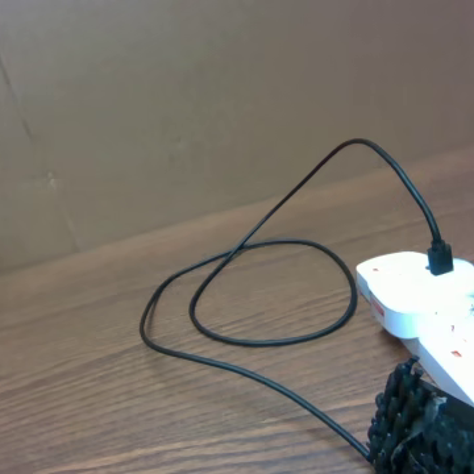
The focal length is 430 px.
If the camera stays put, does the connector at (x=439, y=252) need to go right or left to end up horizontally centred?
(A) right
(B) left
B
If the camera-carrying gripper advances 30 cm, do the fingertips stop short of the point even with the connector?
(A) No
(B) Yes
A
